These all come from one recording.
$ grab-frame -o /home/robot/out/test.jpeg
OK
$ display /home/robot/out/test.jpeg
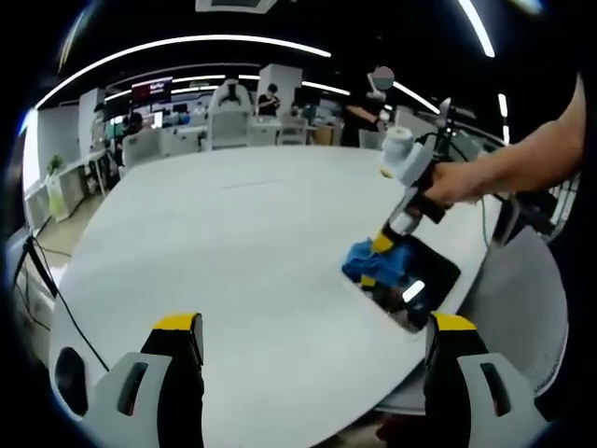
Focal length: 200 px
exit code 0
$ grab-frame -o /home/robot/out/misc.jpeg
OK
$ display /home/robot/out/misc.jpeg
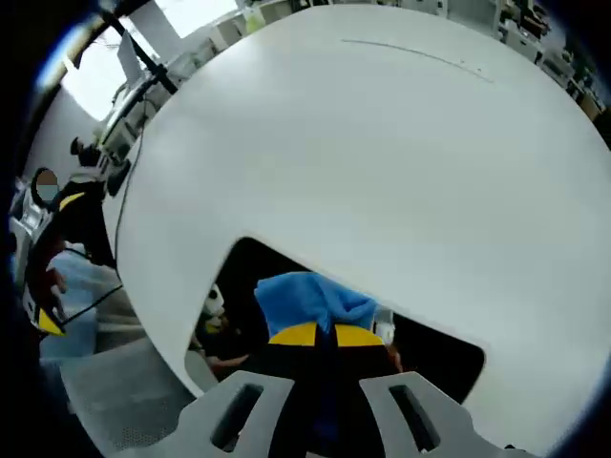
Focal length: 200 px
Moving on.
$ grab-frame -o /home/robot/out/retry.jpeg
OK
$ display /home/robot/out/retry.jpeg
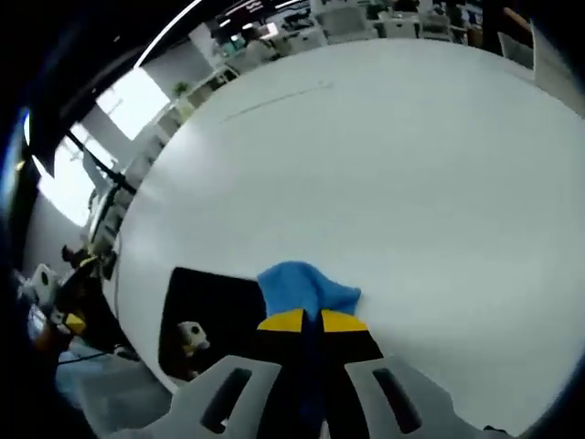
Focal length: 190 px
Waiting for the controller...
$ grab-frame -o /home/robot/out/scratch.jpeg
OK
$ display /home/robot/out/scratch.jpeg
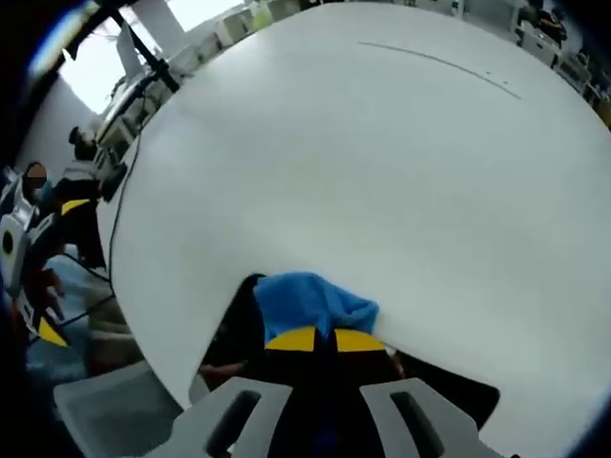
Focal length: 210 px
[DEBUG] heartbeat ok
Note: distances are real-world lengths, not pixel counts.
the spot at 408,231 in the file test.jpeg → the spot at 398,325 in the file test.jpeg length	13.6 cm
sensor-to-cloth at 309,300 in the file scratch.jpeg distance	11.5 cm
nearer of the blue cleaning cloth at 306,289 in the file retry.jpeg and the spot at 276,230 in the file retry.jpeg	the blue cleaning cloth at 306,289 in the file retry.jpeg
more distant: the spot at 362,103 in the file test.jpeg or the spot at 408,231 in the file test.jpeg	the spot at 362,103 in the file test.jpeg
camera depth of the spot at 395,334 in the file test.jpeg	21.6 cm
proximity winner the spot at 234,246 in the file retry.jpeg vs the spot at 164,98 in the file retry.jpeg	the spot at 234,246 in the file retry.jpeg
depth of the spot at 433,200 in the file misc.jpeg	14.4 cm
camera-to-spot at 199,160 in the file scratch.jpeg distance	23.5 cm
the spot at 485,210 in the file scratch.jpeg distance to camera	12.8 cm
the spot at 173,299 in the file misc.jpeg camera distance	17.2 cm
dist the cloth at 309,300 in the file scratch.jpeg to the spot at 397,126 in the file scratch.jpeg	17.9 cm
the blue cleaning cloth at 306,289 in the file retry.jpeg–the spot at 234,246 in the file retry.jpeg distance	12.1 cm
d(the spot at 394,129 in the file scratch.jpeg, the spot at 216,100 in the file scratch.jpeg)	30.2 cm
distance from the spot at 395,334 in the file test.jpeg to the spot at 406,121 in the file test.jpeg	137.9 cm
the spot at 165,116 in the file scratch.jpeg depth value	37.5 cm
